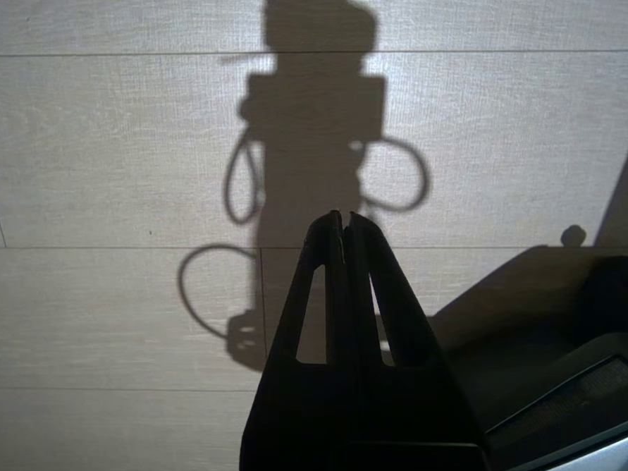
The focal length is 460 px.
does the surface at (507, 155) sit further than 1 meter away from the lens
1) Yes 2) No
2)
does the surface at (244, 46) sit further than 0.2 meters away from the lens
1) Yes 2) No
1)
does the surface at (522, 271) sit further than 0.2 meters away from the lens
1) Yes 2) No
1)
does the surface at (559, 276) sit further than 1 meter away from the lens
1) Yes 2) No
2)
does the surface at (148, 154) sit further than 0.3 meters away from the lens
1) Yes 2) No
1)
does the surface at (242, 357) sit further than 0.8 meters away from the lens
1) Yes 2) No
2)
